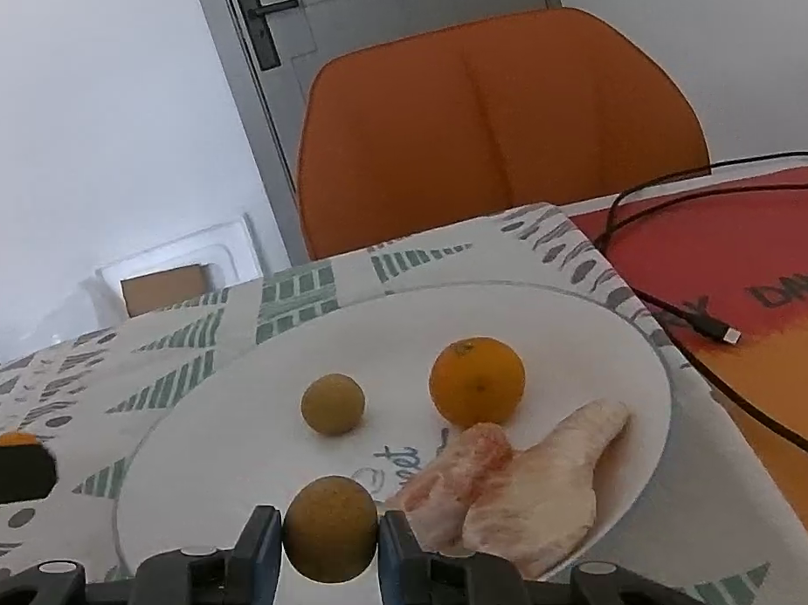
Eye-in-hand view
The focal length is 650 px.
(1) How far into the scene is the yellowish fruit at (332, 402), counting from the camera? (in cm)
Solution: 27.6 cm
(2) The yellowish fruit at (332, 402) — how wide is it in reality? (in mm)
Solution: 27 mm
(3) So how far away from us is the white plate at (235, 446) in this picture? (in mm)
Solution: 277 mm
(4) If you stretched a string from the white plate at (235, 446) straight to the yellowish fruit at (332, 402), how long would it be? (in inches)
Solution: 1.8 in
